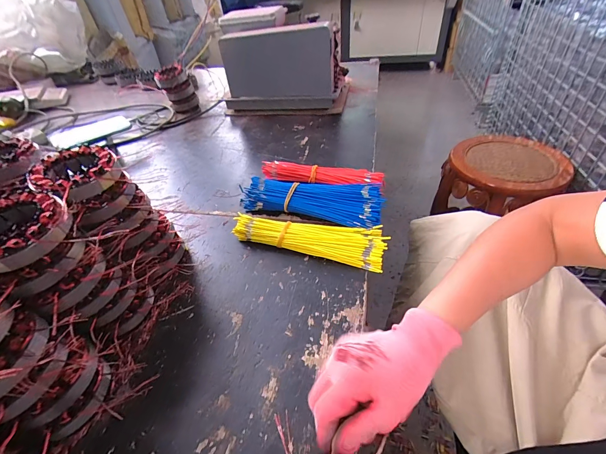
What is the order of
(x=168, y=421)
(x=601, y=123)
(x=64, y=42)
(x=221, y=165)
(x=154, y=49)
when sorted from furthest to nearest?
(x=154, y=49), (x=64, y=42), (x=601, y=123), (x=221, y=165), (x=168, y=421)

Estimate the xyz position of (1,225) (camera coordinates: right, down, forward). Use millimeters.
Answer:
(-303, -2, 302)

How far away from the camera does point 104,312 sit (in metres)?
0.36

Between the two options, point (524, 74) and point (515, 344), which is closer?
point (515, 344)

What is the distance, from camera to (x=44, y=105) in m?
1.04

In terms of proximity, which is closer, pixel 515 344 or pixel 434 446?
pixel 515 344

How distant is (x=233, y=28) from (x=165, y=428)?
0.92 metres

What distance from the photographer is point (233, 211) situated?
1.827ft

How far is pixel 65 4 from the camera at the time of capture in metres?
1.28

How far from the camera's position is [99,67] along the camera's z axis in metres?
1.21

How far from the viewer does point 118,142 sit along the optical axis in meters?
0.83

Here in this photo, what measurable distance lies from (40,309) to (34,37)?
1.54m

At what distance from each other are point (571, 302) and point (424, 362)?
30.3cm

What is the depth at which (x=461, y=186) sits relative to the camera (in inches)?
35.27

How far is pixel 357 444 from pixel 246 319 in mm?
204

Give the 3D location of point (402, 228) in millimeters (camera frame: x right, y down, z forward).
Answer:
(421, 6, 1267)

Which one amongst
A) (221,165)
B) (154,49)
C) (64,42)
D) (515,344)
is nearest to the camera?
(515,344)

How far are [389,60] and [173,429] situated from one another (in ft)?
8.66

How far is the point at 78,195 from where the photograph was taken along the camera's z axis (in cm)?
32.8

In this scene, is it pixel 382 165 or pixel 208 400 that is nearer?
pixel 208 400

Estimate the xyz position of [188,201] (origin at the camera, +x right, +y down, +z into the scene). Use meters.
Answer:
(-0.226, -0.050, 0.590)

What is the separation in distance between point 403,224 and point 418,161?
0.56 metres

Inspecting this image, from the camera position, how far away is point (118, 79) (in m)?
1.18
